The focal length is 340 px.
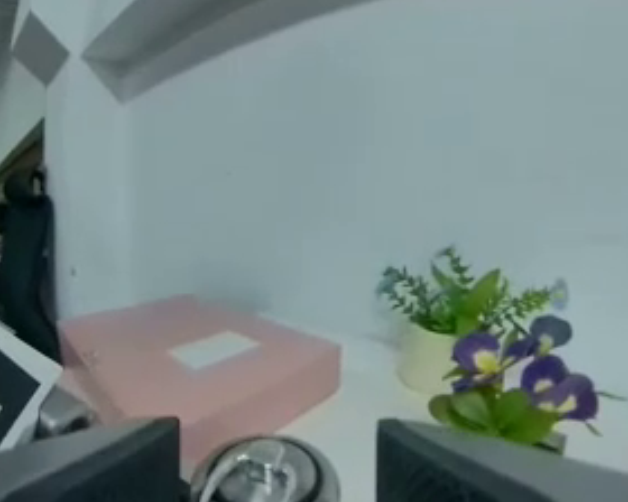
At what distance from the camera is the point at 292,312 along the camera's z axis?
0.667m

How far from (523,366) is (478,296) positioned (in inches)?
8.08

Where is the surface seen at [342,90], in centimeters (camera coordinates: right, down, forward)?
(5.1, -27.2, 54.7)

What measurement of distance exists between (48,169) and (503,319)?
1.486 m

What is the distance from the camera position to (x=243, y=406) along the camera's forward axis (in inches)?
10.89

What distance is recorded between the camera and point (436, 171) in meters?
0.479

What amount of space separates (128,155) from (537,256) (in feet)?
3.740

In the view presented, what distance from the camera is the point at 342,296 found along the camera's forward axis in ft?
1.955

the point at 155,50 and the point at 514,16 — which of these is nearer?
the point at 514,16

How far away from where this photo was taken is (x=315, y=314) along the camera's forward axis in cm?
63.5

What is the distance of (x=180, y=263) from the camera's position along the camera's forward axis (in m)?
0.884

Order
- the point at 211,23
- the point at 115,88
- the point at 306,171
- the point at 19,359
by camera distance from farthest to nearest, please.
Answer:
1. the point at 115,88
2. the point at 211,23
3. the point at 306,171
4. the point at 19,359

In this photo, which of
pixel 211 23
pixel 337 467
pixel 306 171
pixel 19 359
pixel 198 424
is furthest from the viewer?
pixel 211 23

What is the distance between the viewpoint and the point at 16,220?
111.3 centimetres

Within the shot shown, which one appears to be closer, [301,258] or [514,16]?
[514,16]

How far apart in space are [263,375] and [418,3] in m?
0.563

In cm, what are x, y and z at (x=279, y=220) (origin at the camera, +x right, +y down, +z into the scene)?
(-6.8, -6.0, 65.9)

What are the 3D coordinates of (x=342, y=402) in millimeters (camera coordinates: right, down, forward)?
(35, 176, 374)

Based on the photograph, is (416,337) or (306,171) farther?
(306,171)

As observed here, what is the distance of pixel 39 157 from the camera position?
1771mm

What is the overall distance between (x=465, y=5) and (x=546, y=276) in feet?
1.290

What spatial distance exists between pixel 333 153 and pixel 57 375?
520mm

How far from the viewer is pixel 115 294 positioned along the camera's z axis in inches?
42.05
